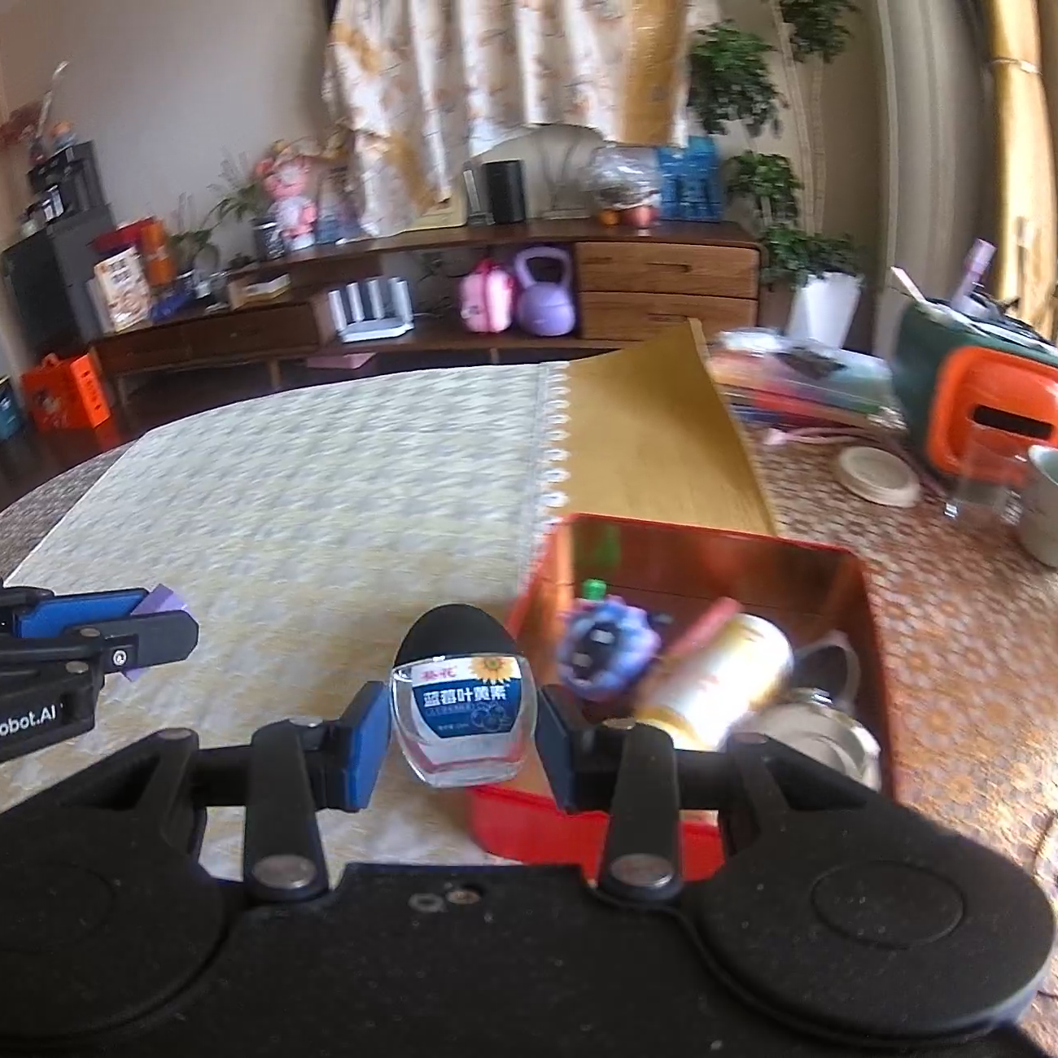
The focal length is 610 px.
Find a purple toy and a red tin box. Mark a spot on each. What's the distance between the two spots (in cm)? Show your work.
Purple toy: pixel (605, 652), depth ≈ 27.3 cm
Red tin box: pixel (871, 653), depth ≈ 24.2 cm
Difference in the image plane ≈ 13.0 cm
Depth difference = 27.3 − 24.2 = 3.1 cm
Distance = √(difference in the image plane² + depth difference²) = √(13.0² + 3.1²) = 13.4 cm
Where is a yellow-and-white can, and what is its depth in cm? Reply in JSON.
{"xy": [719, 680], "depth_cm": 24.5}
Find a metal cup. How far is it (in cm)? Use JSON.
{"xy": [816, 725], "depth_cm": 20.9}
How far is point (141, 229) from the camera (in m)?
1.97
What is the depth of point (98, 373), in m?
2.13
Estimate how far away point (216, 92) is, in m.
1.61
